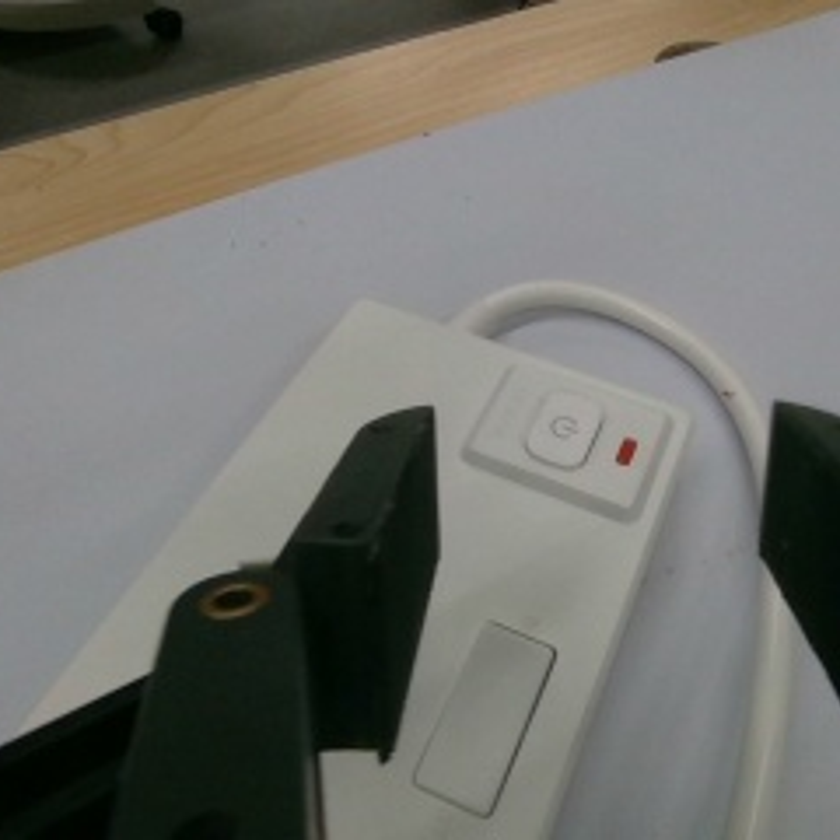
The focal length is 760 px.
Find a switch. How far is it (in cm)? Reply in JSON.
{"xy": [561, 432], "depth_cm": 15.9}
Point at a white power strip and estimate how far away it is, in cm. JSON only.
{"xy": [481, 579], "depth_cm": 14.1}
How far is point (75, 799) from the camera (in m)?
0.061
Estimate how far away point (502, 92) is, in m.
0.318
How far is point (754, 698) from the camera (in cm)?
13.8
